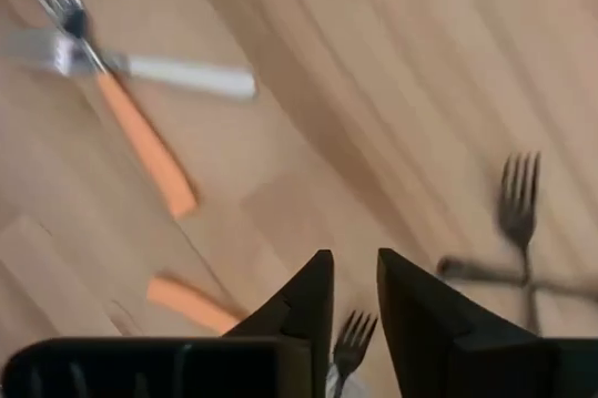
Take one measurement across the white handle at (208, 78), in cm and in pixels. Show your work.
Real size ≈ 8.9 cm
Endpoints: (126, 63), (255, 87)
Size in pixels = sqrt((255 - 126)^2 + (87 - 63)^2) = 131 px
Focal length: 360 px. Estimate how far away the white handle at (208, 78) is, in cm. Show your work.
Distance = focal length * real size / size in pixels = 360 * 8.9 / 131 = 24.5 cm
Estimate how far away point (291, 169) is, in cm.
25.6
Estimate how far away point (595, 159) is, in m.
0.250
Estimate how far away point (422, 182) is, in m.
0.255
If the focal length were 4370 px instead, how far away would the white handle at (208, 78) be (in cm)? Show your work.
Distance = focal length * real size / size in pixels = 4370 * 8.9 / 131 = 296.9 cm
